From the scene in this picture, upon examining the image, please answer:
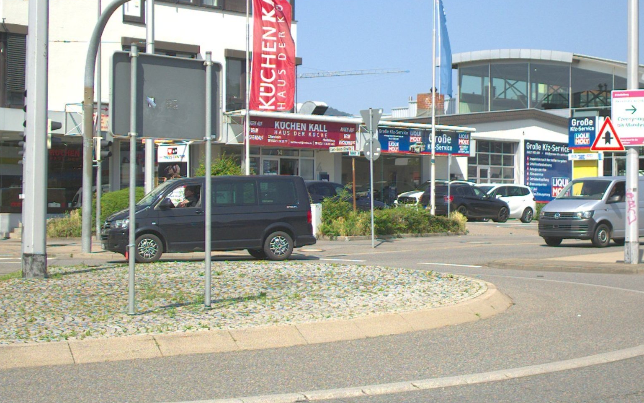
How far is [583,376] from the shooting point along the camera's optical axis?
460 inches

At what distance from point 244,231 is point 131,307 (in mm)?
16554

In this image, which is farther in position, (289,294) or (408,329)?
(289,294)

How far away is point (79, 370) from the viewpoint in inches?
457

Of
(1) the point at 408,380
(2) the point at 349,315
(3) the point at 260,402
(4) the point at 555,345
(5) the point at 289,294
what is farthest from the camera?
(5) the point at 289,294

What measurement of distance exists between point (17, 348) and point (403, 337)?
389cm

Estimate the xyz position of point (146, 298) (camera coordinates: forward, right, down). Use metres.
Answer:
(17.21, -2.10, 1.15)

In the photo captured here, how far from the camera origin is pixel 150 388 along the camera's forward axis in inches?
414

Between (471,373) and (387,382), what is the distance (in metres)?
0.88

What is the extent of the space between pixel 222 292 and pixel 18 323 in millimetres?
4114

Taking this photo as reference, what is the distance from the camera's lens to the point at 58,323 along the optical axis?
46.2ft

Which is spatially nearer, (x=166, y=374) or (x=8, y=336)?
(x=166, y=374)

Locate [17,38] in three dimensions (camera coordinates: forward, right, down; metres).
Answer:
(48.54, -10.29, -5.45)

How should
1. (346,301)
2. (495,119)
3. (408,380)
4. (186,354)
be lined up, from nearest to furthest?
(408,380)
(186,354)
(346,301)
(495,119)

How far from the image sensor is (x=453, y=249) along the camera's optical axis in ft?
120

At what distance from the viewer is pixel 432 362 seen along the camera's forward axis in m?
12.0

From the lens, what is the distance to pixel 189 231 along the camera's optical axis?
106ft

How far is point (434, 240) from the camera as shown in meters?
39.4

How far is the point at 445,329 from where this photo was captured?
14.5 metres

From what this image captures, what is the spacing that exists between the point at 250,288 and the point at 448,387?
8146mm

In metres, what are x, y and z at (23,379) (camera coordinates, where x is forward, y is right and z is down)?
(11.04, -2.29, 1.36)

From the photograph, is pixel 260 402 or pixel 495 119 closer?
pixel 260 402

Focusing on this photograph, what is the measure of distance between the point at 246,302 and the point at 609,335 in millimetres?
4133
